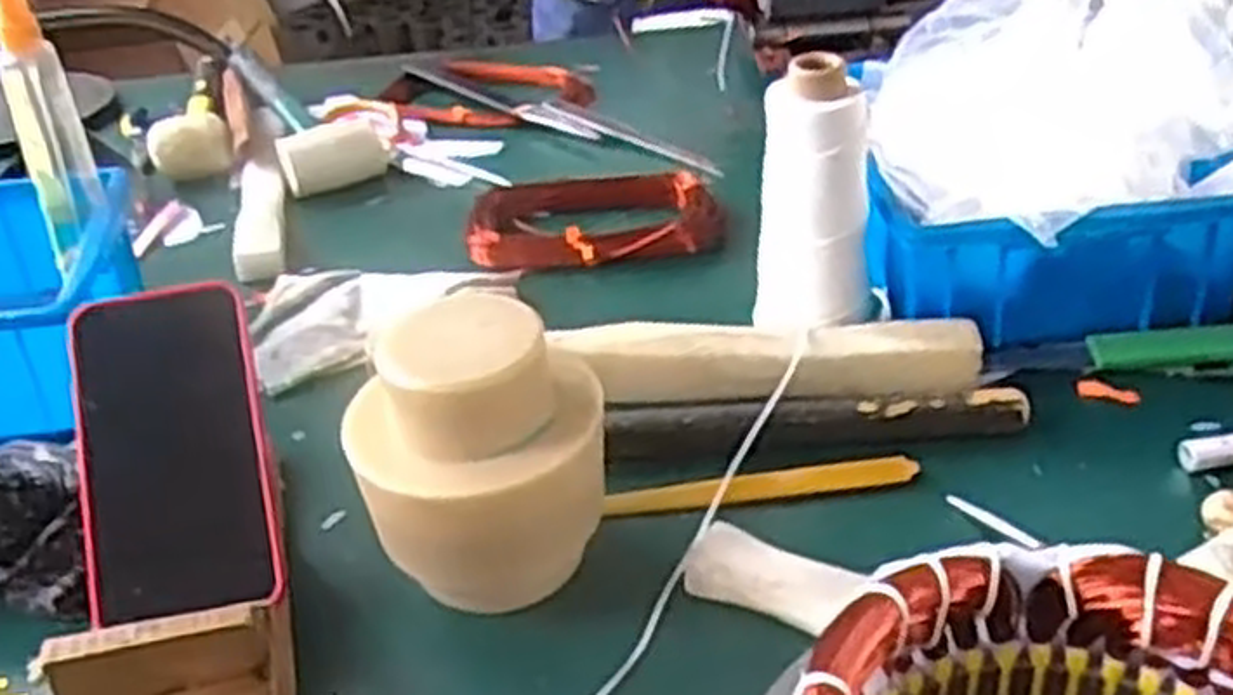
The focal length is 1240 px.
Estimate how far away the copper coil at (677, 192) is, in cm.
86.5
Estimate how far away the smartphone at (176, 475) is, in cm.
56.8
